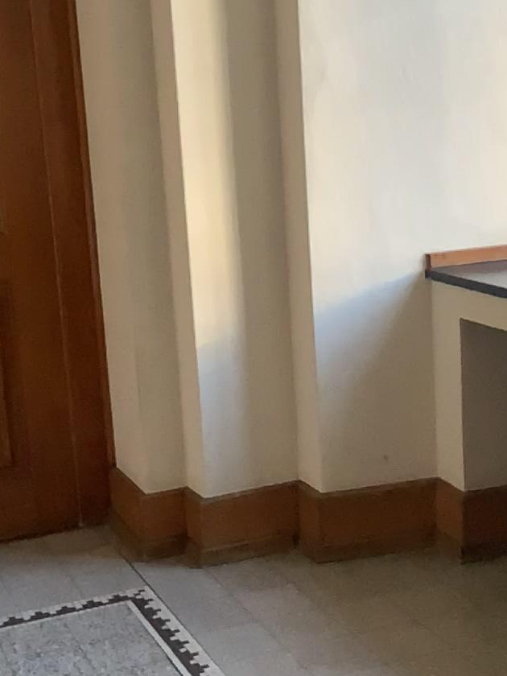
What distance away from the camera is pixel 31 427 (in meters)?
4.43

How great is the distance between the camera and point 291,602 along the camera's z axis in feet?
12.4

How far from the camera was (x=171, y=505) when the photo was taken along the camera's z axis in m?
4.17

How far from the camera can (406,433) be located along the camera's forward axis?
163 inches

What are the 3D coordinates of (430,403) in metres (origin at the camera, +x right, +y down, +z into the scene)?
(0.56, 0.21, 4.10)

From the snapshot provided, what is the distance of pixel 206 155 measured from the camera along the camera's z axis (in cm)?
395

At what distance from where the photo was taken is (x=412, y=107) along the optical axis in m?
3.92

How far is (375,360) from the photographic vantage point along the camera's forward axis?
4.05 m

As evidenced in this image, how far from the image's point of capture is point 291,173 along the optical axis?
153 inches

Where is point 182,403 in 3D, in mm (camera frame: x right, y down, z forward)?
(-226, 208, 4094)

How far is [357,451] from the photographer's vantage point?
412 centimetres
